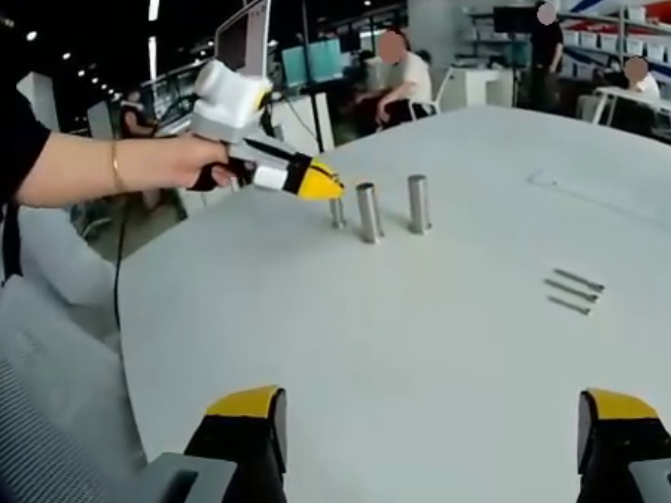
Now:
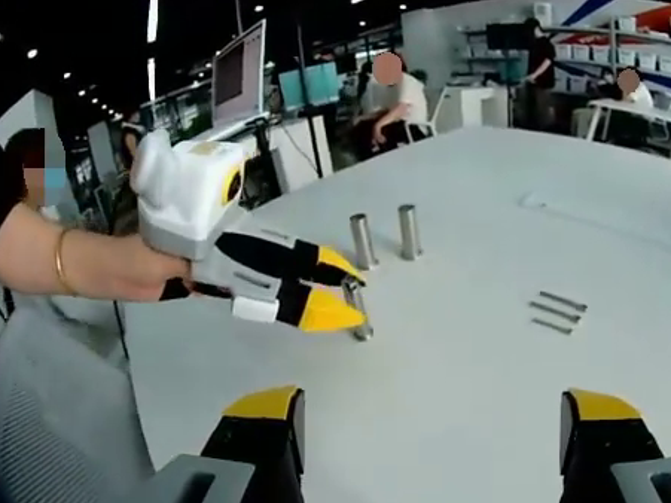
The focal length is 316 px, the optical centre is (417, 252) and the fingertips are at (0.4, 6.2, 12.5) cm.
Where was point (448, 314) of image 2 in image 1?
[459, 290]
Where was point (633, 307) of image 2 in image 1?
[648, 290]
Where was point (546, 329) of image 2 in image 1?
[563, 308]
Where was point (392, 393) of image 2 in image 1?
[396, 374]
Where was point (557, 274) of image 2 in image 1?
[572, 253]
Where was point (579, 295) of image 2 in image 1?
[595, 275]
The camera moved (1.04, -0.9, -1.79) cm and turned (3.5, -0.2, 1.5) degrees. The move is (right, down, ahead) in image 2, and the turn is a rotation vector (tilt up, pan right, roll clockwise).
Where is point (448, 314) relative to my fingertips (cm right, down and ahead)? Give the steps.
Same point in image 1: (459, 290)
Lens distortion: small
Corrected for the turn = (459, 290) rotated by (-3.5, 0.2, -1.5) degrees = (462, 309)
Parallax in x = 462 - 448 = 14 px
Pixels from centre = 462 - 417 = 45 px
Depth = (focal length * move right - pixels from centre * move ahead) / parallax = (316 * 1.04 - 45 * (-1.79)) / 14 = (328.64 - (-80.55)) / 14 = 409.19 / 14 = 29.2 cm
Right of the camera ≈ 2.9 cm
Down from the camera ≈ 5.9 cm
From the fingertips = (right, down, depth) - fingertips = (2.9, 5.9, 29.2) - (0.4, 6.2, 12.5) = (2.5, -0.3, 16.7) cm
Is that point where the fingertips would close? no
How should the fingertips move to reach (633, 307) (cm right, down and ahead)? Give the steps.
Same point in image 1: (648, 290)
Lens distortion: too large to triangulate
Estimated depth ≈ 26.4 cm
Right of the camera ≈ 22.0 cm
Down from the camera ≈ 5.6 cm
From the fingertips = (right, down, depth) - fingertips = (22.0, 5.6, 26.4) - (0.4, 6.2, 12.5) = (21.6, -0.6, 13.9) cm
Is that point where the fingertips would close? no
